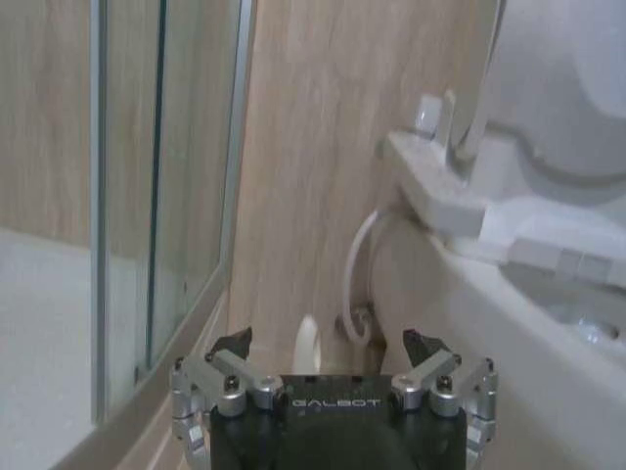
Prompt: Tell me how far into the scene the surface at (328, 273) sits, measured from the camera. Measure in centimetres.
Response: 81.7 centimetres.

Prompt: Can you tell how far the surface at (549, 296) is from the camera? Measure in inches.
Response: 20.2 inches.

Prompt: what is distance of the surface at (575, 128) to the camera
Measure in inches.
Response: 17.6 inches.

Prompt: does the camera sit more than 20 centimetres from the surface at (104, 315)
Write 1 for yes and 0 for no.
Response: 1

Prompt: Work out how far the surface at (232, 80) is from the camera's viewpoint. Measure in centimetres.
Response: 73.8 centimetres.

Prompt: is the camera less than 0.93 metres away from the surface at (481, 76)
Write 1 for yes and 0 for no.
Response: 1

